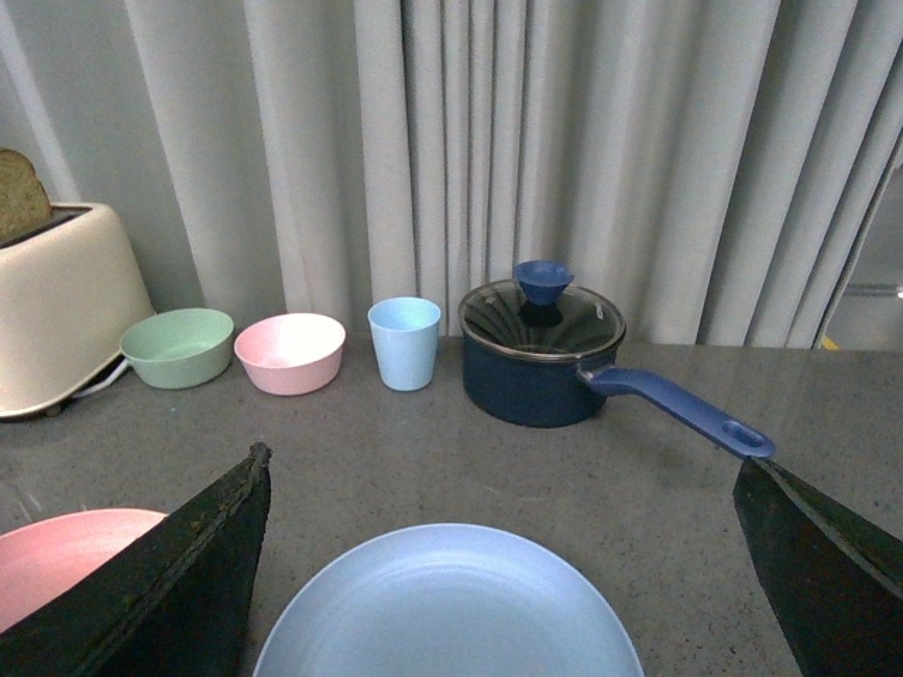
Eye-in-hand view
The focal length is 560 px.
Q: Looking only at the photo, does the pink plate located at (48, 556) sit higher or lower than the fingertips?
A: Lower
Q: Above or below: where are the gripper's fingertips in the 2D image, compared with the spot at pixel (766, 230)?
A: Below
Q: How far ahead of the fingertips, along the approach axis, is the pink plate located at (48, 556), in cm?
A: 18.5 centimeters
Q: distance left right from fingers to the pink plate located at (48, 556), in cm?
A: Left 29.0 centimeters
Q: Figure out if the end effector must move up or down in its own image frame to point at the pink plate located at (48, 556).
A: Down
